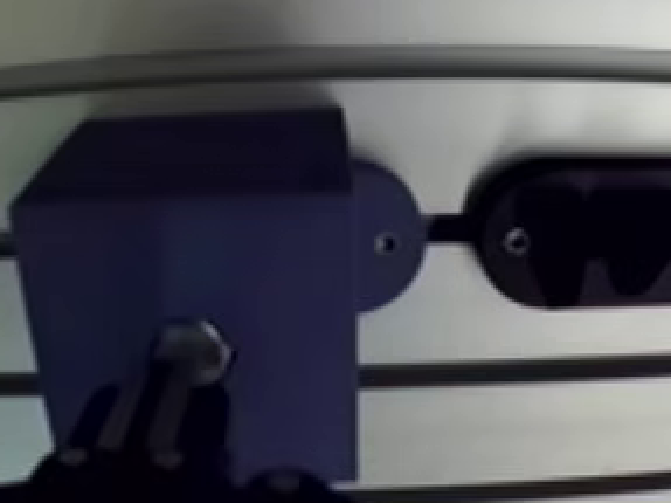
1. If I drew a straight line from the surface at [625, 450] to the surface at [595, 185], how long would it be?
Somewhere around 10.4 centimetres.
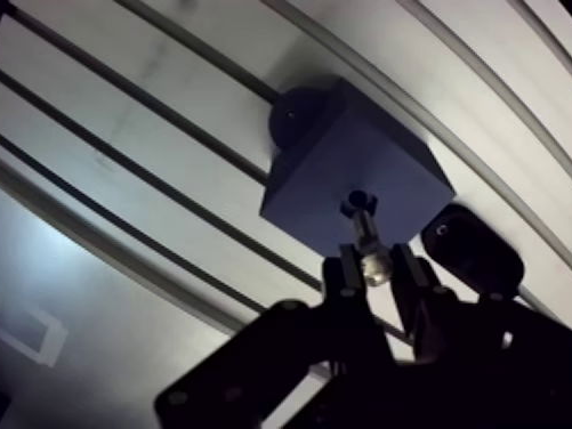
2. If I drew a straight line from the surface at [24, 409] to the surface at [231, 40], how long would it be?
Somewhere around 53.6 centimetres.
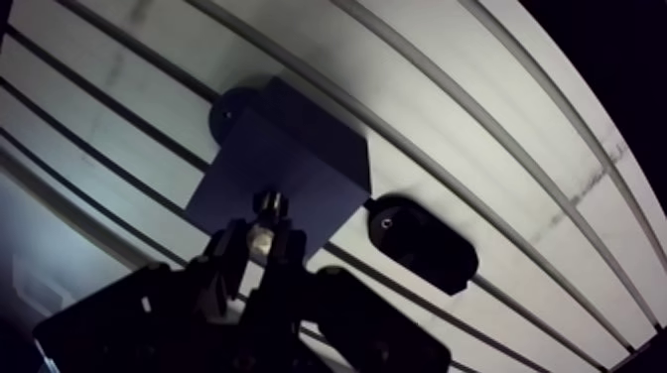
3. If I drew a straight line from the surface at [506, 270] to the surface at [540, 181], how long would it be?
Somewhere around 8.6 centimetres.
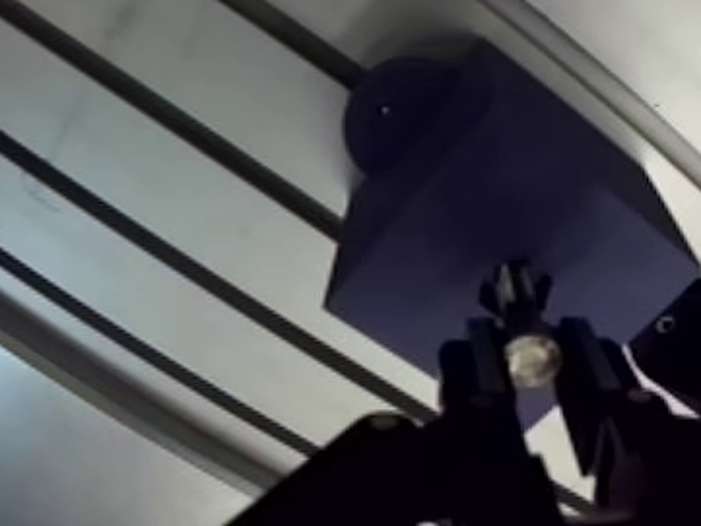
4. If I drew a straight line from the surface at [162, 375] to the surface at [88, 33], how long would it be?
Somewhere around 15.0 centimetres.
